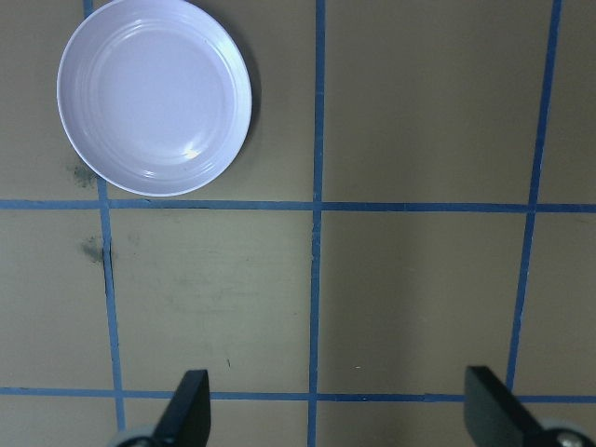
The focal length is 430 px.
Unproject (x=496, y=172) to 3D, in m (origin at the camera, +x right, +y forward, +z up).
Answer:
(0.212, 0.471, 0.053)

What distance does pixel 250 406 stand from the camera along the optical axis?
1.743 feet

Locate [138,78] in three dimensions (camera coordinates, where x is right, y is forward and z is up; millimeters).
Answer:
(-173, 451, 149)

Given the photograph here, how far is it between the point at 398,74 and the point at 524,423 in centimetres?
40.0

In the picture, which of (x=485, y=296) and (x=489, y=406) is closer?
(x=489, y=406)

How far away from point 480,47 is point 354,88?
137mm

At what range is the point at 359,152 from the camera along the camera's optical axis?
0.468 meters

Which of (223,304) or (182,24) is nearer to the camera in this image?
(182,24)

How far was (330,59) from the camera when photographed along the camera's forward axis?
44.9 cm

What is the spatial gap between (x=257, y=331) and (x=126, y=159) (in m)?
0.244

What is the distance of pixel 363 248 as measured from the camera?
49.0 centimetres

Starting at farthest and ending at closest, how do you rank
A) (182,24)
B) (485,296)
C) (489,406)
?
(485,296) > (182,24) > (489,406)

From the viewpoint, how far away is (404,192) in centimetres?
47.6

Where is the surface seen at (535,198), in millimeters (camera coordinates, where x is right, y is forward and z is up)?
(258, 477, 24)

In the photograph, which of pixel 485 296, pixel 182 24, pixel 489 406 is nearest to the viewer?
pixel 489 406

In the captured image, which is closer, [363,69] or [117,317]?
[363,69]

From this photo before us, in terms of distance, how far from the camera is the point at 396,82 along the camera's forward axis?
1.487 feet

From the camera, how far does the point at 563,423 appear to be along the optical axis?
1.745 ft

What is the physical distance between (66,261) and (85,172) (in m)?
0.107

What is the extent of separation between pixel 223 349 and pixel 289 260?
0.451ft

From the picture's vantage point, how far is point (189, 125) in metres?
0.461

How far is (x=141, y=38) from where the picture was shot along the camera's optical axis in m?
0.441

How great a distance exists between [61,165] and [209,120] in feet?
0.565
